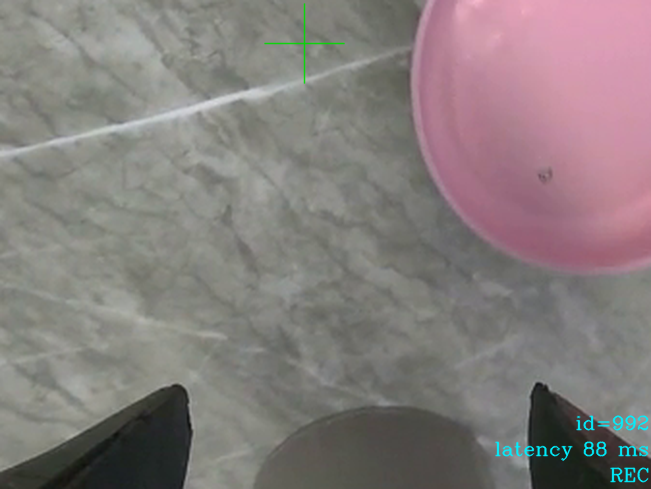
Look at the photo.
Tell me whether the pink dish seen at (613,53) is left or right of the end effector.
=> Right
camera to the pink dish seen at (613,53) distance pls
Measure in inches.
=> Approx. 8.9 inches
